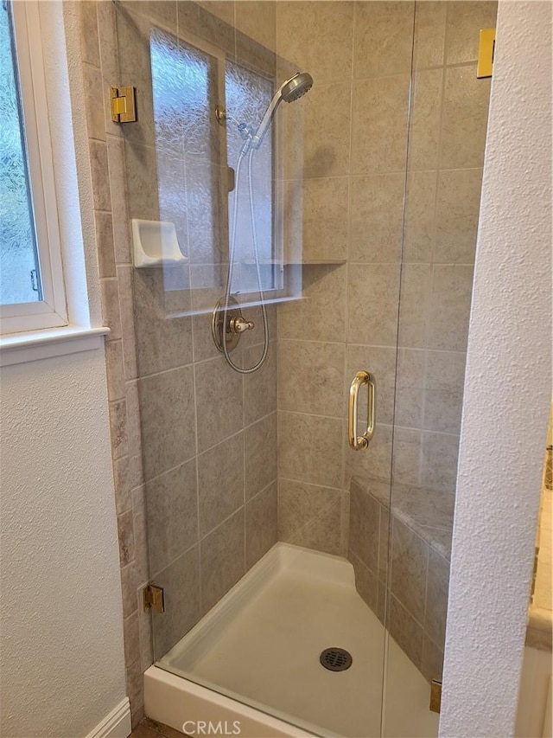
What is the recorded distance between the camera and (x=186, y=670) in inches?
65.6

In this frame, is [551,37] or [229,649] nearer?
[551,37]

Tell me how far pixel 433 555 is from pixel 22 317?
1284mm

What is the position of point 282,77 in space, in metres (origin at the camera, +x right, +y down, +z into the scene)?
(0.02, -1.00, 1.79)

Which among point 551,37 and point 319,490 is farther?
point 319,490

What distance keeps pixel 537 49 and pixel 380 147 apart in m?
1.43

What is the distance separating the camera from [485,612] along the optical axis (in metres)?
0.57

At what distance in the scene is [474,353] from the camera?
0.54 meters

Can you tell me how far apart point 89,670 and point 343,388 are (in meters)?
1.25

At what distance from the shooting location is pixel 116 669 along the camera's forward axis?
1526 millimetres

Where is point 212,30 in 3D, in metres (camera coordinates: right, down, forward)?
(-0.20, -1.03, 1.59)

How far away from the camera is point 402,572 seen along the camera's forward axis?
65.4 inches

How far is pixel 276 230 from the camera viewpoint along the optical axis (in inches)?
76.4

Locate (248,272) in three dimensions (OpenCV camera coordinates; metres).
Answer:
(-0.10, -0.34, 1.85)

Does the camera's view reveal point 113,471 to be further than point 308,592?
No

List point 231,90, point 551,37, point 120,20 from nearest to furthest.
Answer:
1. point 551,37
2. point 120,20
3. point 231,90

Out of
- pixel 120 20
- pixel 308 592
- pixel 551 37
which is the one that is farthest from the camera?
pixel 308 592

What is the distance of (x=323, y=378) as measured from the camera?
6.89ft

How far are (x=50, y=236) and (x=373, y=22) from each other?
1302 mm

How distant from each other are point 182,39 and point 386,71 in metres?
0.70

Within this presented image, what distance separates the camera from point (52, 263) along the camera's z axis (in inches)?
52.7

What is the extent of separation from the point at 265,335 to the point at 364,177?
26.5 inches

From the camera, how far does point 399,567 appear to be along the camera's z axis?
5.51 feet
